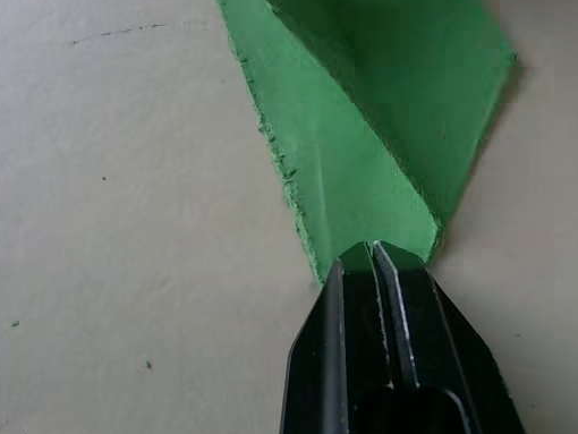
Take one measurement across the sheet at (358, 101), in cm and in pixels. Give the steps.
Real size ≈ 7.5 cm
Edges: (265, 135), (511, 46)
Size in pixels = √((511 - 265)² + (135 - 46)²) = 262 px
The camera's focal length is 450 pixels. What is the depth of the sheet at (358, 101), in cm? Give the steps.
Depth = focal length × real size / size in pixels = 450 × 7.5 / 262 = 12.9 cm
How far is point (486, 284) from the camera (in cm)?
10.0
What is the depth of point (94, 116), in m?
0.131
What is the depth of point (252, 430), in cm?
9.1
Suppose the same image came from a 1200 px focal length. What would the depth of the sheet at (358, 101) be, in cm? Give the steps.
Depth = focal length × real size / size in pixels = 1200 × 7.5 / 262 = 34.4 cm
